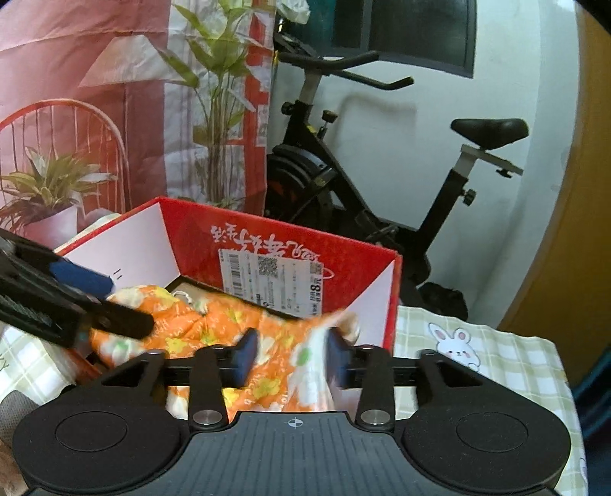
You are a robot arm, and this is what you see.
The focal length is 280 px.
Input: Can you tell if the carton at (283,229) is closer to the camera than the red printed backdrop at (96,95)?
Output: yes
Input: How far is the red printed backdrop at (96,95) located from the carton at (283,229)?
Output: roughly 55 cm
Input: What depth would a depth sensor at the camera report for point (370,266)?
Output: roughly 28 cm
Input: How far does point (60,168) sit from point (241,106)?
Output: roughly 57 cm
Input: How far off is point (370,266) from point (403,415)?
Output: roughly 16 cm
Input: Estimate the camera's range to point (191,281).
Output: roughly 39 cm
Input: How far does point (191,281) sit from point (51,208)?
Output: roughly 42 cm
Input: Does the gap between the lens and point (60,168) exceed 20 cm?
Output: yes
